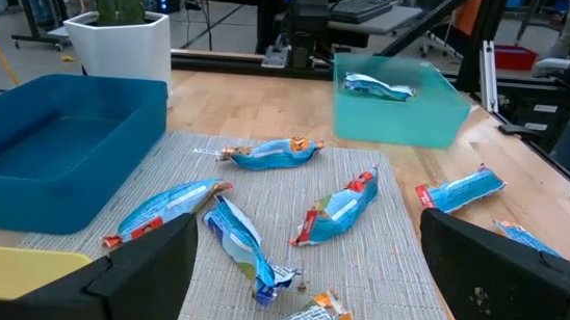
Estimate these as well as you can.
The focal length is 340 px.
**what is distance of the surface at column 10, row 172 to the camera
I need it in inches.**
The depth is 14.7 inches.

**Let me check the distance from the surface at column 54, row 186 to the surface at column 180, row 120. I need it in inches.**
They're about 10.9 inches apart.

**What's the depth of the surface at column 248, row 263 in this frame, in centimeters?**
27.6 centimeters, roughly.

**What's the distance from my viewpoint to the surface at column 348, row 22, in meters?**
The surface at column 348, row 22 sits about 1.001 meters away.

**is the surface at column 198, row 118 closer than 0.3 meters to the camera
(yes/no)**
no

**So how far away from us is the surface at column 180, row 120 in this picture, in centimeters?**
Maybe 52.8 centimeters.

